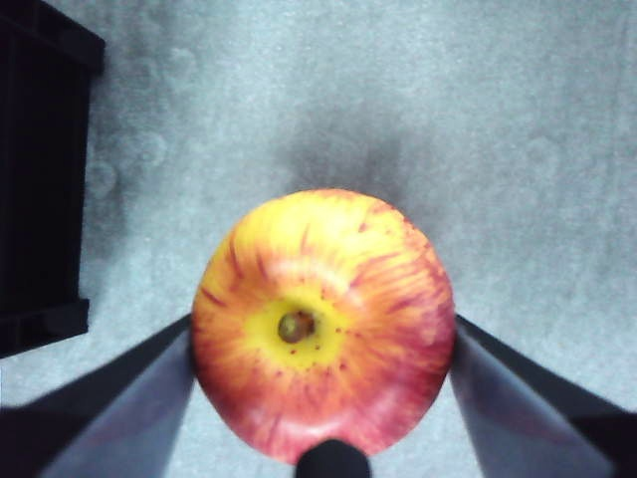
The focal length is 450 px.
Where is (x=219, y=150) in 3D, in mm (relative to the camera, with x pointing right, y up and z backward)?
(-41, 34, -174)

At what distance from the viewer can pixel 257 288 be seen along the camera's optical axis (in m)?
0.10

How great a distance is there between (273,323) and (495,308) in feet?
0.29

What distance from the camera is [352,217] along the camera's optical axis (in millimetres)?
108

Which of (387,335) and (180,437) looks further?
(180,437)

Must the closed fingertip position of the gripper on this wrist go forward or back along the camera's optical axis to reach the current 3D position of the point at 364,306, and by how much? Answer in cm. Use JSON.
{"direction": "back", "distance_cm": 3.3}

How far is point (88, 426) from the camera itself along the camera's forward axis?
0.07m

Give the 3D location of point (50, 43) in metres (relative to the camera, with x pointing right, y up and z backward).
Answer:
(-0.094, 0.067, -0.154)

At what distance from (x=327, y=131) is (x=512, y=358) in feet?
0.33

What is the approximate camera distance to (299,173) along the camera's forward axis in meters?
0.17

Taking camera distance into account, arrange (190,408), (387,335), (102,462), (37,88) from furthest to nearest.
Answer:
(190,408) → (37,88) → (387,335) → (102,462)

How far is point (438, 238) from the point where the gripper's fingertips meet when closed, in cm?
5.5

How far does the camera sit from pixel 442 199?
6.33 inches

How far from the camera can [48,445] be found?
6.6cm

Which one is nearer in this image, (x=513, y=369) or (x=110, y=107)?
(x=513, y=369)

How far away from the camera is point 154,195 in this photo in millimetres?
178

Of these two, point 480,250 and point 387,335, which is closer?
point 387,335

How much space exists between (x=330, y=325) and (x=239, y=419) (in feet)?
0.11

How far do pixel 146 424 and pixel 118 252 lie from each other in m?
0.10

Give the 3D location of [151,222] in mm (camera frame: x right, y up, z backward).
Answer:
(-69, 6, -178)

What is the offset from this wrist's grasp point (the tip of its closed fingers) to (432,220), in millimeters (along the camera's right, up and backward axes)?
(38, 32, -28)

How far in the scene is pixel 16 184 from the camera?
149 millimetres

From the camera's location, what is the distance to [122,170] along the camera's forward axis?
0.590 feet

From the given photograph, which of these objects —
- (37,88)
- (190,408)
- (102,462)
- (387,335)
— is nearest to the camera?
(102,462)

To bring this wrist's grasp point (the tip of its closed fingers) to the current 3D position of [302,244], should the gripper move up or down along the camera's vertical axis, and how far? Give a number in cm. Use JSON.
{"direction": "up", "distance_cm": 2.4}

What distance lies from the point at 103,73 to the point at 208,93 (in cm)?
4.6

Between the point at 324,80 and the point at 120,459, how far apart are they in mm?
135
